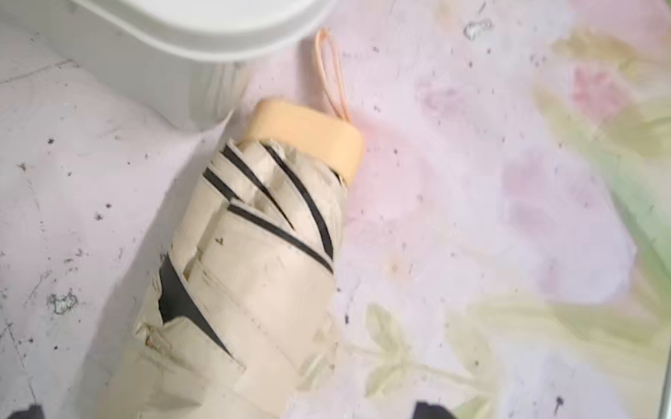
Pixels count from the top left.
| the mat at x=486, y=204 camera depth | 27.0 centimeters. |
| closer one (the cream umbrella at x=242, y=293, the spot at pixel x=360, y=311) | The cream umbrella at x=242, y=293. |
| the spot at pixel x=521, y=239 or the spot at pixel x=45, y=245 in front | The spot at pixel x=45, y=245. |
| the spot at pixel x=97, y=258/the spot at pixel x=428, y=89 farther from lens | The spot at pixel x=428, y=89. |
